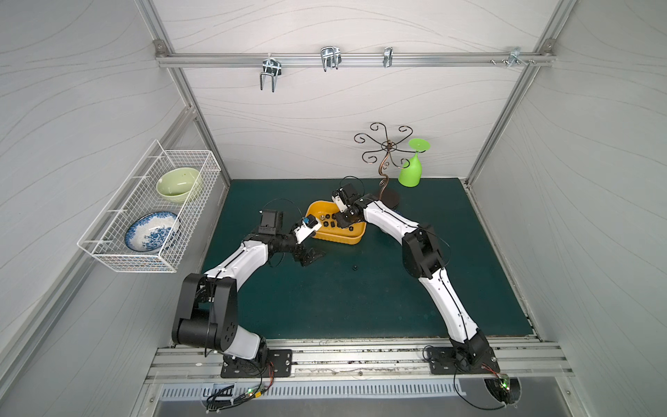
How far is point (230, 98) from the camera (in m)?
0.937
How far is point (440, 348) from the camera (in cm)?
77.4
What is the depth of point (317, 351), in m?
0.784
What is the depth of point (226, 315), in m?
0.442
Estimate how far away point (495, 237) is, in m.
1.087
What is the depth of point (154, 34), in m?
0.760
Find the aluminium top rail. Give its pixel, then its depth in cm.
(162, 59), 78.2 cm
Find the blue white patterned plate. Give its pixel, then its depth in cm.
(154, 231), 65.5 cm
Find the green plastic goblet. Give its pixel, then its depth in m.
(411, 176), 0.956 m
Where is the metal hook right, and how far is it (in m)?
(516, 56), 0.780 m
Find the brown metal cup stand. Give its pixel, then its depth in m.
(389, 147), 0.903 m
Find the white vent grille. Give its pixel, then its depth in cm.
(406, 388), 71.4 cm
